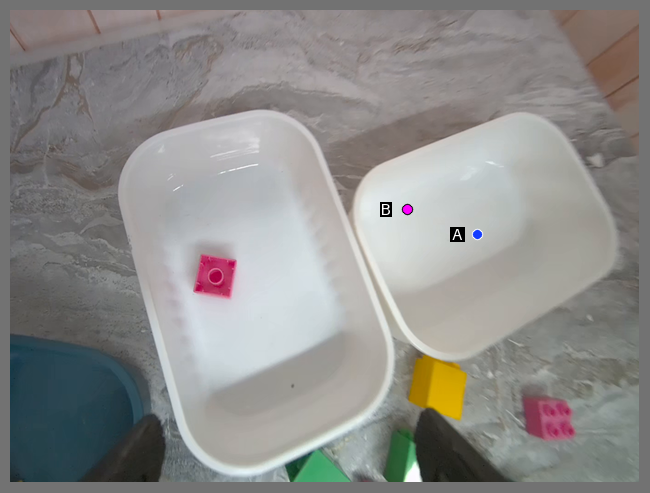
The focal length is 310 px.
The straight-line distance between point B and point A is 3.3 inches.
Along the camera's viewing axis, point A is 14.2 inches out.
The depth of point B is 13.6 inches.
